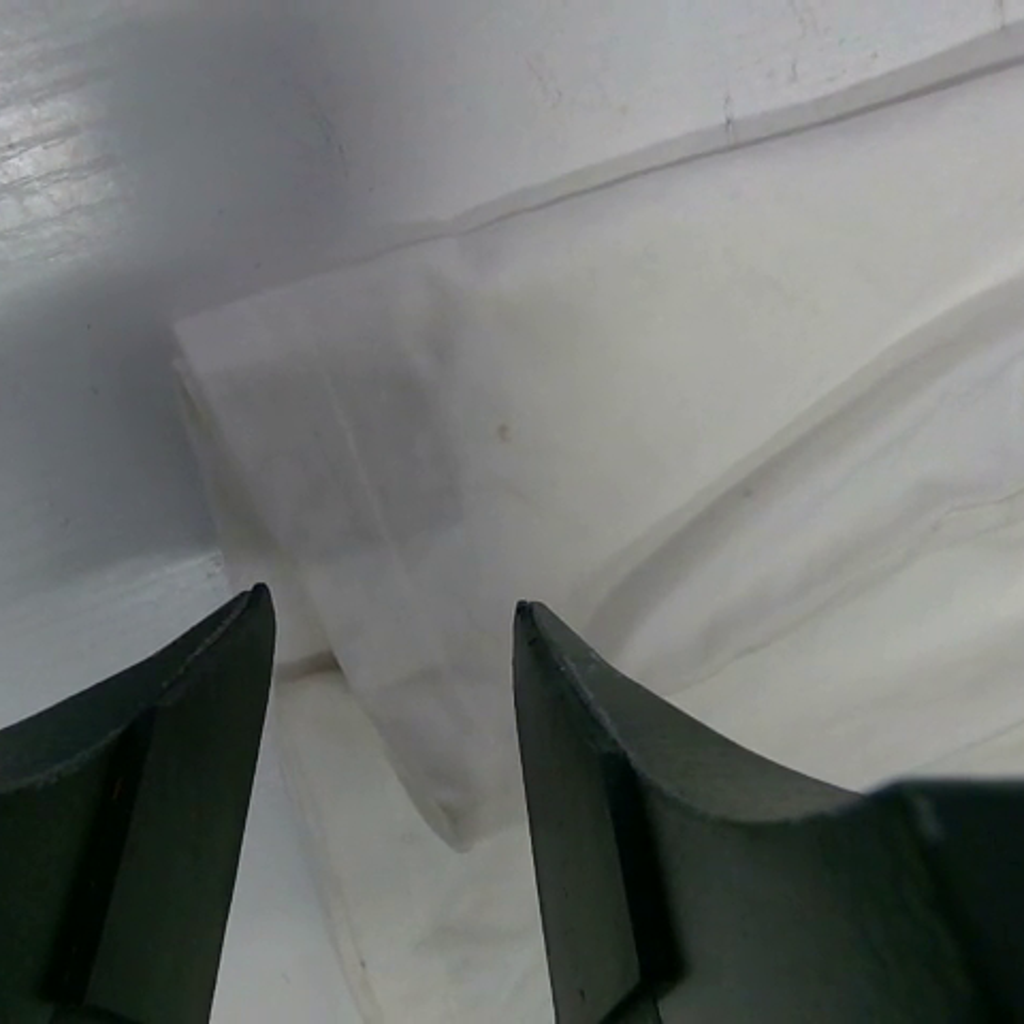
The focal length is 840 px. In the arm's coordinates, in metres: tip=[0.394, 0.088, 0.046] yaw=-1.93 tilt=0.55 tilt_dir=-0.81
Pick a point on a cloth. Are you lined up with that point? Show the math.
Cloth: pixel (758, 406)
Spot straight below the gripper: (359, 543)
Error right in the image ≈ 0.093 m
Error up in the image ≈ 0.025 m
Image right, in the arm's axes = (cos(yaw), sin(yaw)) = (cos(-1.93), sin(-1.93)) = (-0.352, -0.936)
Image up, in the arm's axes = (-sin(yaw), cos(yaw)) = (0.936, -0.352)
Move = error right * image right + error up * image up = 0.093 * (-0.352, -0.936) + 0.025 * (0.936, -0.352) = (-0.009, -0.096) m
Target = tip + move = (0.394, 0.088) + (-0.009, -0.096) = (0.385, -0.008) m
Distance to move = sqrt((-0.009)^2 + (-0.096)^2) = 0.096 m
Lined up (within 0.02 m)? 0.096 >= 0.02, so no
